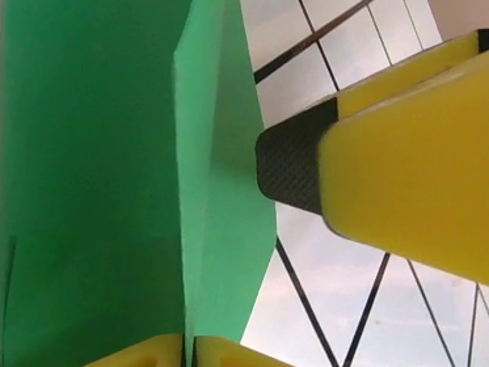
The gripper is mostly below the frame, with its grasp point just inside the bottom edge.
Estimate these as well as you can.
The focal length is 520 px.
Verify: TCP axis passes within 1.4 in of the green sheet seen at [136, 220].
yes
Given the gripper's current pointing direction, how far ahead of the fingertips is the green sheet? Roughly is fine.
1 in
